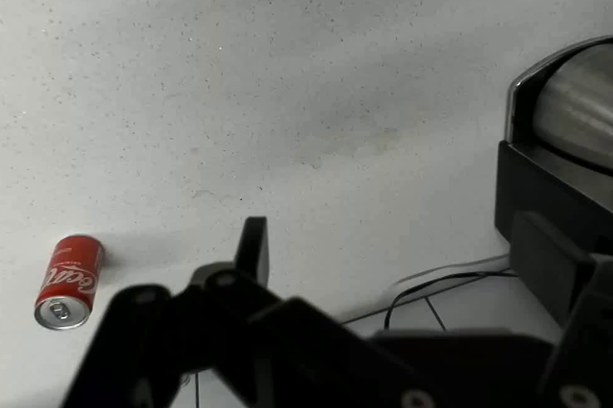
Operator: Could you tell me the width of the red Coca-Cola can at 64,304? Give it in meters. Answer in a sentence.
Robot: To fit around the red Coca-Cola can at 64,304, the fingers should spread 0.058 meters.
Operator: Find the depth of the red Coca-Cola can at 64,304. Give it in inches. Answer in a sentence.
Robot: The camera sees the red Coca-Cola can at 64,304 at a depth of 19.1 inches.
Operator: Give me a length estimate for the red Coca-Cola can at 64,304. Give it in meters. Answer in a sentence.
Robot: In the real world, the longest dimension of the red Coca-Cola can at 64,304 is about 0.113 meters.
